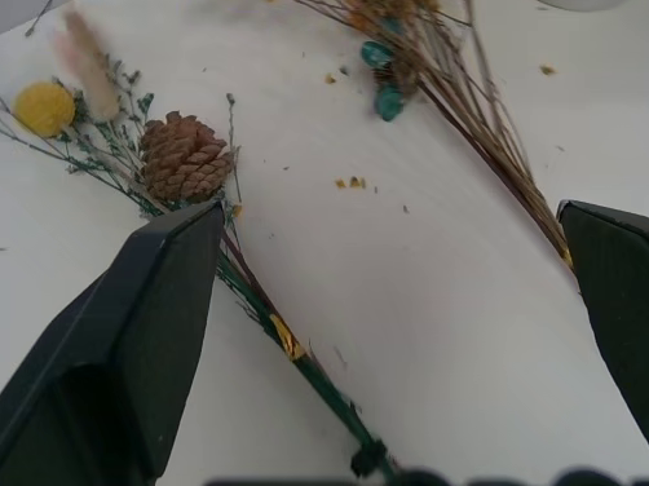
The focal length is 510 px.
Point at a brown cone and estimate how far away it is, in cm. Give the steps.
Pixel: (188, 168)
Endpoints: (142, 156), (232, 156)
Apparent size = 232 - 142 = 90 px
Physical size ≈ 3.8 cm
Distance = focal length * physical size / apparent size = 510 * 3.8 / 90 = 21.5 cm
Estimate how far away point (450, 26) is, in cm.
27.8
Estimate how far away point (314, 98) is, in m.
0.262
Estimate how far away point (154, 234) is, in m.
0.078
